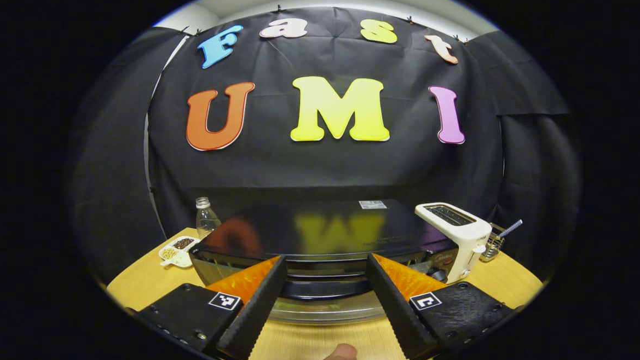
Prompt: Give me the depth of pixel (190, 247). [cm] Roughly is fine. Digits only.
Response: 37

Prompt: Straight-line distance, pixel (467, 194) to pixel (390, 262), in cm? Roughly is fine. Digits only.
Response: 67

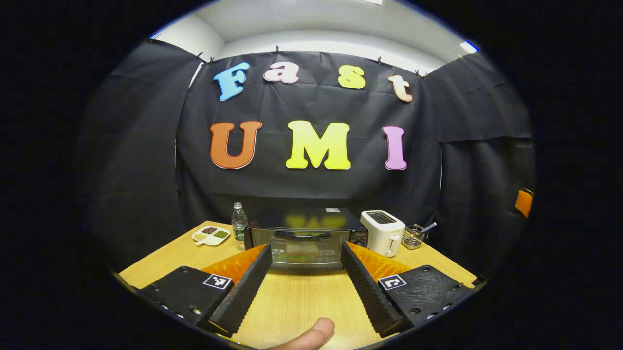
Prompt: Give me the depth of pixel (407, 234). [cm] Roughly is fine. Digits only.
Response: 49

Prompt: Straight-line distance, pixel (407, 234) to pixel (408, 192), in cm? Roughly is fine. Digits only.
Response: 35

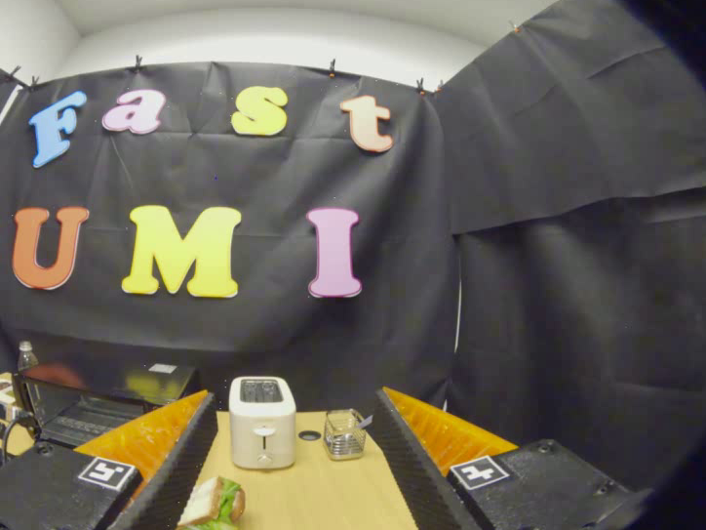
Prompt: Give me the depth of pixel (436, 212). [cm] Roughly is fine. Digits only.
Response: 107

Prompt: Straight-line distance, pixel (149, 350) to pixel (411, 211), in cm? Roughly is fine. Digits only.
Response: 99

